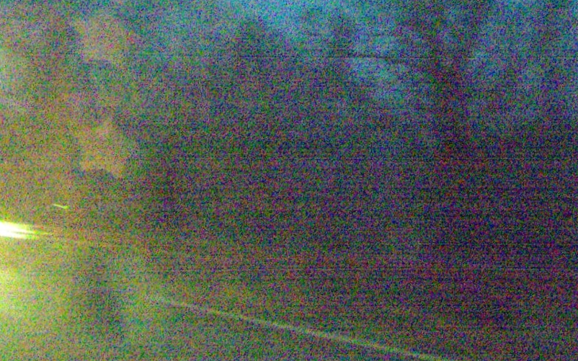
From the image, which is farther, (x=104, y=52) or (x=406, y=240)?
(x=406, y=240)

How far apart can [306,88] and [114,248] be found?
38.4 meters

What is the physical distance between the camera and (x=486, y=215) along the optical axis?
31813 millimetres

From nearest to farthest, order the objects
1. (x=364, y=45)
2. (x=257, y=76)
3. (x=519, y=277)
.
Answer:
(x=519, y=277) → (x=364, y=45) → (x=257, y=76)

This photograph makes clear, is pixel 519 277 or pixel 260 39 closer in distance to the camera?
pixel 519 277

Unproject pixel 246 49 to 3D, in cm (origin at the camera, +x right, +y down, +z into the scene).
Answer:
(-292, -967, 5622)

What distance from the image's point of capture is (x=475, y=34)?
34.1 meters

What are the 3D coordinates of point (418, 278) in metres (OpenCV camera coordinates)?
(6.09, 4.44, 33.13)

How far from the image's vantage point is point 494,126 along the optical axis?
31.6 meters

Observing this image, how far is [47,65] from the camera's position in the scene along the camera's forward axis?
71.3 feet

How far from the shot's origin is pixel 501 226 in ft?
101

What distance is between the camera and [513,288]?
106 feet

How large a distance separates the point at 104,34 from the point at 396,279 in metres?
20.5

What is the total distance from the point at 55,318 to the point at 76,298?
84cm

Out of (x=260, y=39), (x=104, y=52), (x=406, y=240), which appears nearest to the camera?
(x=104, y=52)

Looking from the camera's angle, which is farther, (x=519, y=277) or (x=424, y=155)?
(x=424, y=155)

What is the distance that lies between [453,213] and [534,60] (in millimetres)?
8060

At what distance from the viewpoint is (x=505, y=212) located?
36079 millimetres

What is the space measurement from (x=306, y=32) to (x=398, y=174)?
9.39m

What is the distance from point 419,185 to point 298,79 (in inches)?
805

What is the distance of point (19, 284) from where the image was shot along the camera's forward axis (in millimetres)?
12011

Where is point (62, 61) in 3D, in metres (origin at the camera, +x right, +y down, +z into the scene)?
(-6.13, -3.25, 21.75)

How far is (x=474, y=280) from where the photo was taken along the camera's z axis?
32.3 m
